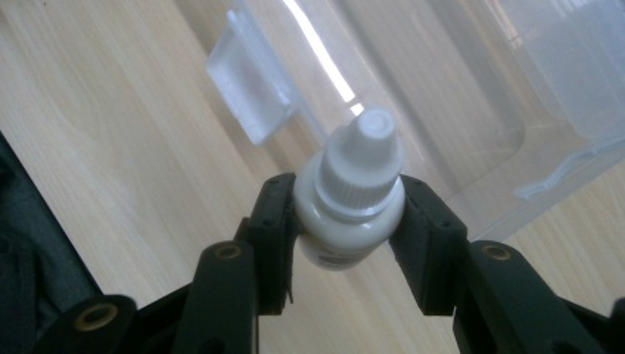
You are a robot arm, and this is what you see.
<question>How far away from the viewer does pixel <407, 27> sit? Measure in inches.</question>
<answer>~11.3 in</answer>
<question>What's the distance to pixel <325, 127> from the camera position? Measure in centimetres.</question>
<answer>~27.9 cm</answer>
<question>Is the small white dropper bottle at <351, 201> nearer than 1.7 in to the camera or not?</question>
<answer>No</answer>
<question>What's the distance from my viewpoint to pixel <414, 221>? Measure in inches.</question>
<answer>~3.3 in</answer>
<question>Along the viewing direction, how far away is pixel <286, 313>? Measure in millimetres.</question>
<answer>~273 mm</answer>
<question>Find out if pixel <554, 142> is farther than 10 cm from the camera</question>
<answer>Yes</answer>
